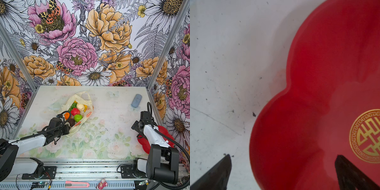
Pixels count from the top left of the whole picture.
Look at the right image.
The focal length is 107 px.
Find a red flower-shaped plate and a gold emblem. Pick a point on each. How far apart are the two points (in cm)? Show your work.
Red flower-shaped plate: at (340, 65), depth ≈ 11.1 cm
Gold emblem: at (376, 136), depth ≈ 12.4 cm
Difference across the image ≈ 8.8 cm
Depth difference = 12.4 - 11.1 = 1.3 cm
Straight-line distance = √(difference across the image² + depth difference²) = √(8.8² + 1.3²) = 8.9 cm
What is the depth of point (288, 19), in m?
0.12
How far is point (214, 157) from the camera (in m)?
0.14
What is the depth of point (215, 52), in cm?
12.6
